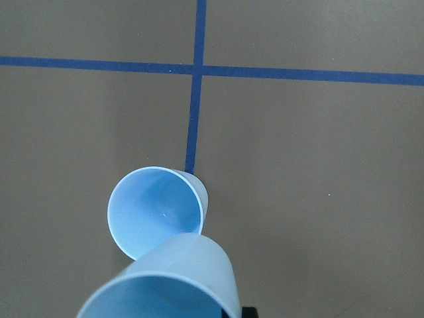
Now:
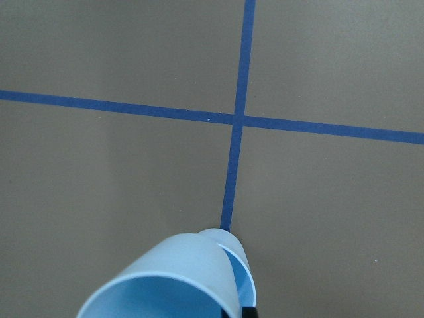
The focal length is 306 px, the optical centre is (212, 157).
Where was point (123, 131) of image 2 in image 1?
[93, 86]
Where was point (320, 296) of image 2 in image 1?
[278, 230]
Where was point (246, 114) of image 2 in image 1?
[204, 64]
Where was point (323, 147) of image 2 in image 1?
[276, 91]
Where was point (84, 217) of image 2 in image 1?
[61, 168]
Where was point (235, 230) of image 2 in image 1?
[198, 173]
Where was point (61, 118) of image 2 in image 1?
[37, 77]
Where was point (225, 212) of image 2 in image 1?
[189, 157]
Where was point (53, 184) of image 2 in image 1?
[32, 139]
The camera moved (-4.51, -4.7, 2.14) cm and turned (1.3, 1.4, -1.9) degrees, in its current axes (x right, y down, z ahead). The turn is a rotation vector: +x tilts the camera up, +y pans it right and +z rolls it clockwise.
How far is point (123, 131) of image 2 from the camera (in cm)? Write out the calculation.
Match in image 1: (93, 86)
Lens distortion: small
With the camera's turn undone = (93, 86) rotated by (-1.3, -1.4, 1.9) degrees = (87, 89)
Parallax in y = 89 - 131 = -42 px
Pixels from centre = 89 - 157 = -68 px
Depth = (focal length * move down - pixels from centre * move ahead) / parallax = (306 * (-4.7) - (-68) * 2.14) / (-42) = (-1438.2 - (-145.52)) / (-42) = -1292.68 / (-42) = 30.8 cm
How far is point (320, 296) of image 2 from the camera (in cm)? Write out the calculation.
Match in image 1: (278, 230)
Lens distortion: small
With the camera's turn undone = (278, 230) rotated by (-1.3, -1.4, 1.9) degrees = (268, 239)
Parallax in y = 239 - 296 = -57 px
Pixels from centre = 239 - 157 = 82 px
Depth = (focal length * move down - pixels from centre * move ahead) / parallax = (306 * (-4.7) - 82 * 2.14) / (-57) = (-1438.2 - 175.48) / (-57) = -1613.68 / (-57) = 28.3 cm
